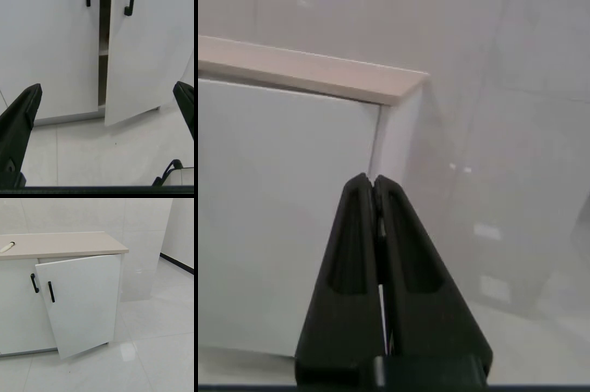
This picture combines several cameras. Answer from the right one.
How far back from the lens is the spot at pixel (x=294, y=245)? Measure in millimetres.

745 mm

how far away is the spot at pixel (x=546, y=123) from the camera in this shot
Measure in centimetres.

116 cm

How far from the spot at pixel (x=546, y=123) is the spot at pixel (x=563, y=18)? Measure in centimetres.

29 cm

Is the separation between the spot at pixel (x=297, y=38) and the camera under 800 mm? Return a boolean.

false

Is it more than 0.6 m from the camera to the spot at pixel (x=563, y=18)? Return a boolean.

true

